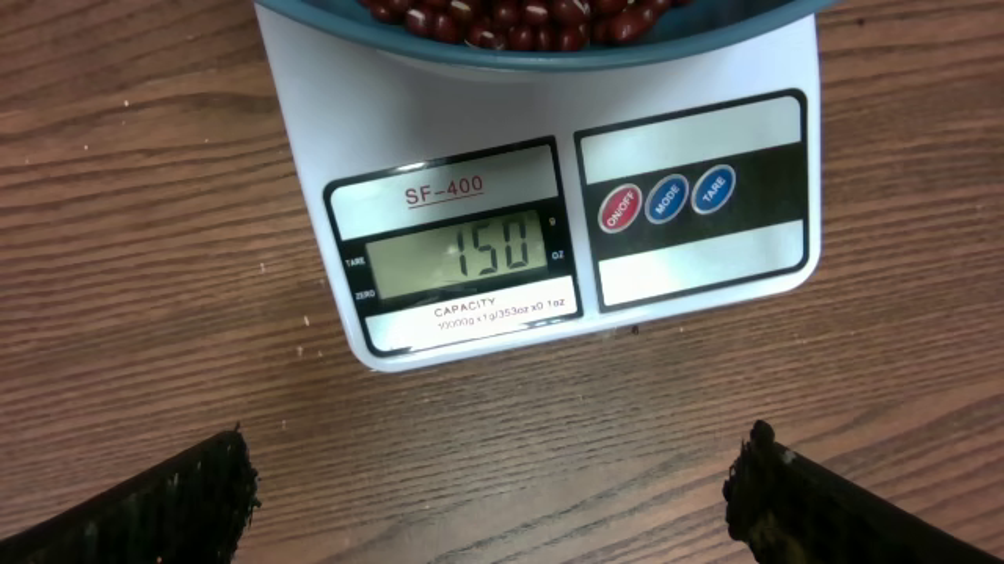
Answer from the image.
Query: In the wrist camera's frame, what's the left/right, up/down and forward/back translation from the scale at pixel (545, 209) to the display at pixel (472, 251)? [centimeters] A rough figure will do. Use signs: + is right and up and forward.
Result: [-2, -1, 0]
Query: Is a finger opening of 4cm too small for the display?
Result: no
